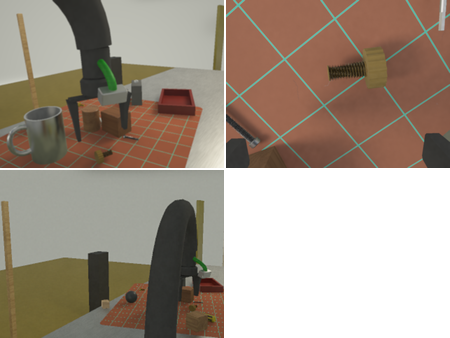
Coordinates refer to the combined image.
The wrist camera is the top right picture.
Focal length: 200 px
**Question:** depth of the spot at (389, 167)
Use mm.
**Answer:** 152

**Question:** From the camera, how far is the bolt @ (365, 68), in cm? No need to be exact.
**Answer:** 11

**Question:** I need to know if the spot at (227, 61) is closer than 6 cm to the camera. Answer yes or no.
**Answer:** no

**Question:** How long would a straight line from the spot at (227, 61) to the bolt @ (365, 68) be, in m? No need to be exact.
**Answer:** 0.09

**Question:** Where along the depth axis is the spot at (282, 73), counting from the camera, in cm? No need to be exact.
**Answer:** 13

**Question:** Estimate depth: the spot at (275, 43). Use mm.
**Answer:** 122

